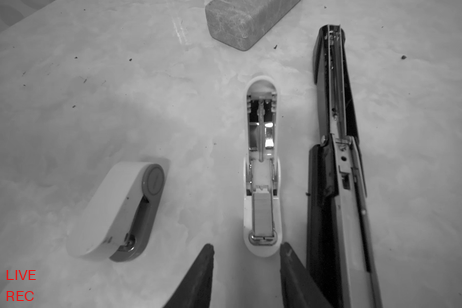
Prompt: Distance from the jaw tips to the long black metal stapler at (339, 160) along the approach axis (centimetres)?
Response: The long black metal stapler at (339, 160): 4.3 cm.

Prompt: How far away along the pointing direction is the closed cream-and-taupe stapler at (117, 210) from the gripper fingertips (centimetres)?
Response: I'd say 1.8 cm.

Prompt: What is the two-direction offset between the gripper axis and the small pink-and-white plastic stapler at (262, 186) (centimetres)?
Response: Correction is 1.4 cm to the right and 1.2 cm up.

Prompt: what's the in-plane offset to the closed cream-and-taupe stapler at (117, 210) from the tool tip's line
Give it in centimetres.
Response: Move the gripper 7.6 cm to the left and 1.2 cm up.

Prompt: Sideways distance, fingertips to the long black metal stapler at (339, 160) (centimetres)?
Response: About 6.7 cm to the right.

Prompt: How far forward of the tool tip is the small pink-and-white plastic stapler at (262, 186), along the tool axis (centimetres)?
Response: The small pink-and-white plastic stapler at (262, 186): 4.0 cm.

